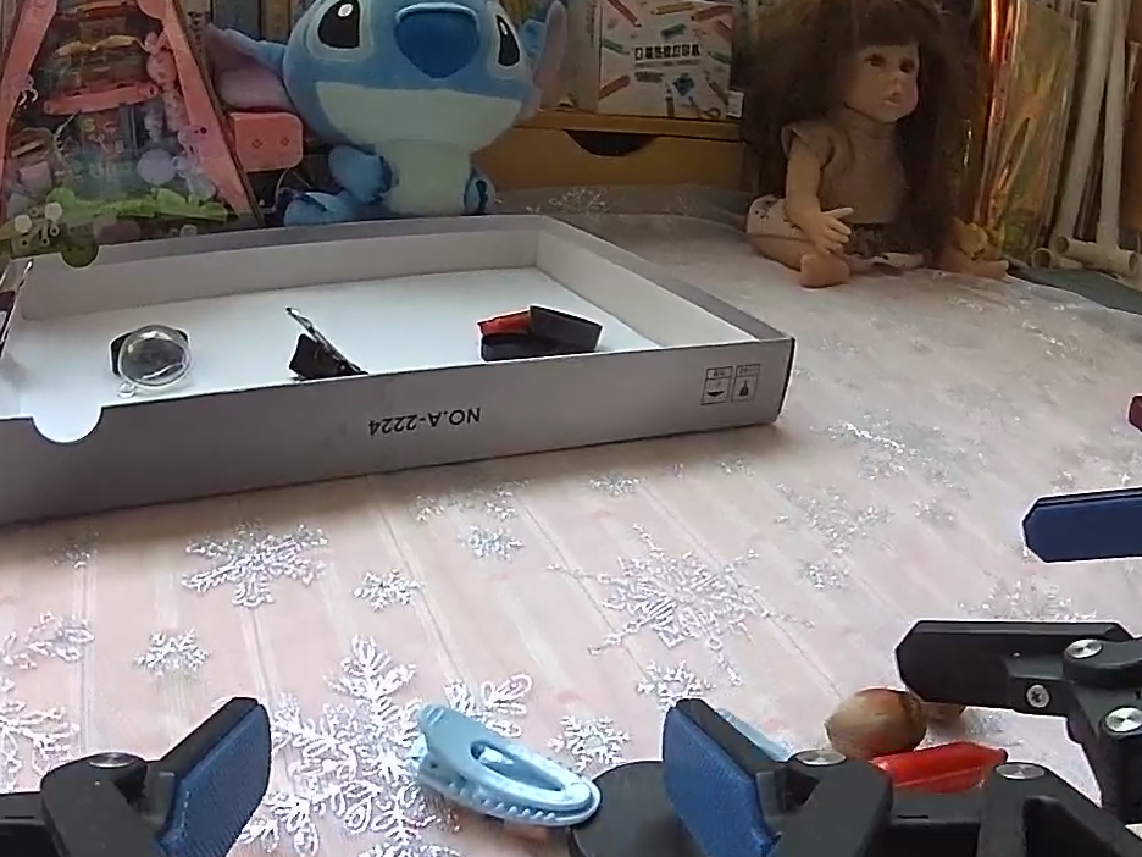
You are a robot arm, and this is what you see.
With respect to the blue hair clip located at (x=491, y=774), the white box located at (x=43, y=433) is positioned to the left in the frame.
For the white box located at (x=43, y=433) versus the blue hair clip located at (x=491, y=774) in the camera frame, the vertical direction is up.
